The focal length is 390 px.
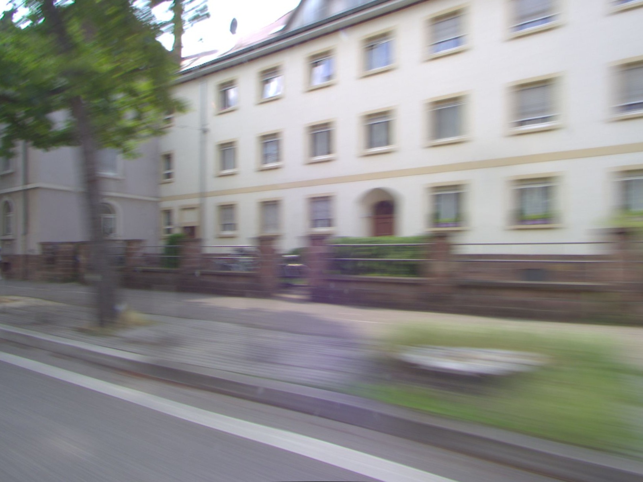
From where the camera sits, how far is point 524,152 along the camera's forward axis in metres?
12.8

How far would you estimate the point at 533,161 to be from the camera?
12.6 meters

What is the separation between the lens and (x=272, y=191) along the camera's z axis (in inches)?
716

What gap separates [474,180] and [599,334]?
8231 millimetres

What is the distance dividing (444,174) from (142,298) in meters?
10.6

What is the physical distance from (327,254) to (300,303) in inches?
54.2

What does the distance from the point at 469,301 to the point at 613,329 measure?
7.52ft

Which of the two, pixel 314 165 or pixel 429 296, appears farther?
pixel 314 165

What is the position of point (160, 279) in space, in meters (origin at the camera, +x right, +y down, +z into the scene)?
(-5.27, 1.21, 12.86)

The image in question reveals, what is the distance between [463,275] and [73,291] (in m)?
12.8

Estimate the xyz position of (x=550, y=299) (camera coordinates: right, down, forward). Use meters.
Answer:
(4.15, 1.01, 7.16)

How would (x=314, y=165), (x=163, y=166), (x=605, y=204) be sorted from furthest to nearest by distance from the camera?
(x=163, y=166) → (x=314, y=165) → (x=605, y=204)

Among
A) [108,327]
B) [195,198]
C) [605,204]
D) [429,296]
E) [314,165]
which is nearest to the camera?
[108,327]

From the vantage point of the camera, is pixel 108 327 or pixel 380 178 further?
pixel 380 178

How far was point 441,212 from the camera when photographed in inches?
577

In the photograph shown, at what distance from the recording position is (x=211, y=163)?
798 inches

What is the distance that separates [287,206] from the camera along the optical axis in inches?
699

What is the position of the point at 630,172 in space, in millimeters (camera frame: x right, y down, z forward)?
(8879, -1889, 11414)

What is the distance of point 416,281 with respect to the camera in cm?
837

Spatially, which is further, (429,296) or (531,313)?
(429,296)

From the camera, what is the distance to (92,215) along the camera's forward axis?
713 centimetres

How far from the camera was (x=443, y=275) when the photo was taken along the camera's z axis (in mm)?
8171

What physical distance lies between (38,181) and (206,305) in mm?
13022
